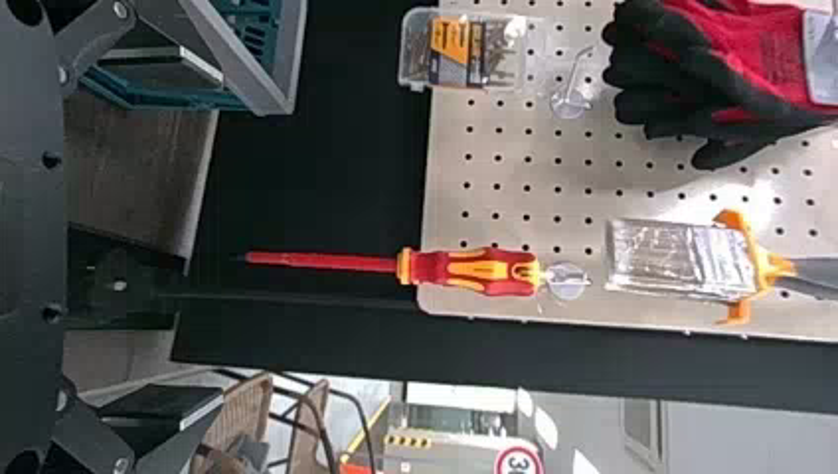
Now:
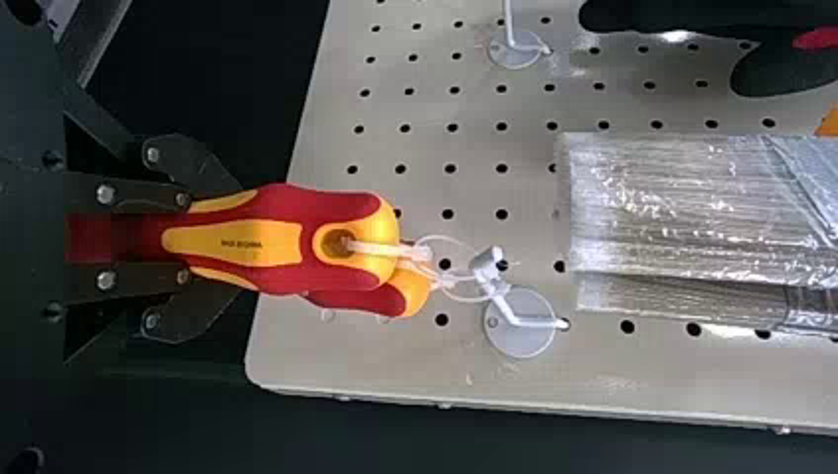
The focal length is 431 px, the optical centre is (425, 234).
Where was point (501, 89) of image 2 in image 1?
[558, 133]
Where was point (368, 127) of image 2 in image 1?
[474, 155]
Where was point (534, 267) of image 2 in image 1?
[574, 251]
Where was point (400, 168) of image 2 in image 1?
[496, 186]
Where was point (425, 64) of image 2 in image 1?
[508, 110]
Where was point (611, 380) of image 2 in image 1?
[609, 310]
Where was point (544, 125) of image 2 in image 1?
[583, 161]
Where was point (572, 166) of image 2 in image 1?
[614, 240]
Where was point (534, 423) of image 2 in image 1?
[568, 329]
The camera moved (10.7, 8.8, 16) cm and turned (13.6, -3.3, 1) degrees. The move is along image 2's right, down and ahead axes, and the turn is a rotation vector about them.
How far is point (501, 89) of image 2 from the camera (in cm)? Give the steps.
In image 1: (558, 133)
Lens distortion: small
Corrected for the turn = (558, 133) rotated by (-13.6, 3.3, -1) degrees = (581, 234)
Disparity in y = 234 - 89 = 145 px
Pixels from centre = 234 - 234 = 0 px
Depth = (focal length × move down - pixels from centre × move ahead) / disparity = (431 × 8.8 - 0 × 16) / 145 = (3792.8 - 0) / 145 = 3792.8 / 145 = 26.2 cm
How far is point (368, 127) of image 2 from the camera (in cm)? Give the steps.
In image 1: (474, 155)
Lens distortion: small
Corrected for the turn = (474, 155) rotated by (-13.6, 3.3, -1) degrees = (498, 257)
Disparity in x = 498 - 368 = 130 px
Pixels from centre = 498 - 425 = 73 px
Depth = (focal length × move right - pixels from centre × move ahead) / disparity = (431 × 10.7 - 73 × 16) / 130 = (4611.7 - 1168) / 130 = 3443.7 / 130 = 26.5 cm
